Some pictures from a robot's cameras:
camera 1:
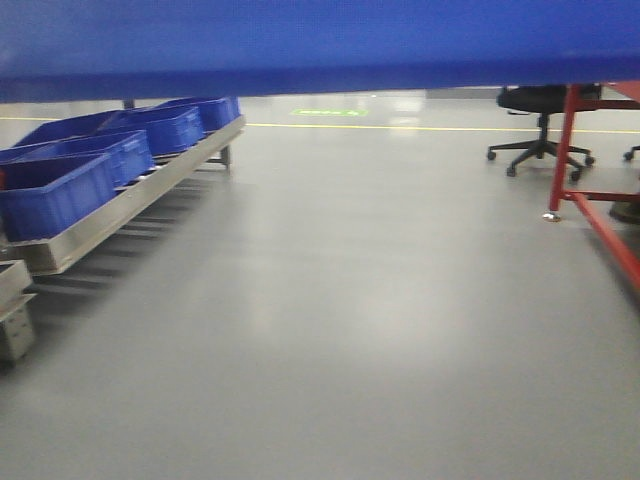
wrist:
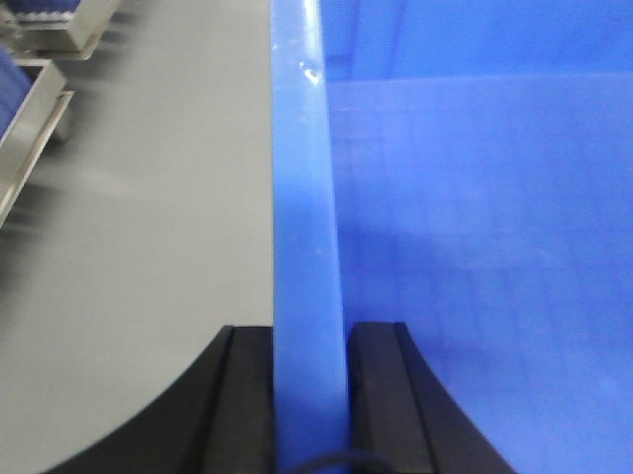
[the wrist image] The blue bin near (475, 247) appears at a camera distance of 11.2 inches.
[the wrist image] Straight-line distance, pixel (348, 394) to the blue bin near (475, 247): 8.3 inches.
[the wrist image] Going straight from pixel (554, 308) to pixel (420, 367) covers 8.4 inches.
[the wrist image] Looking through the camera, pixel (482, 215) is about 11.5 inches away.
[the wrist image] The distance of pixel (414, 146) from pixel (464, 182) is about 1.5 inches.
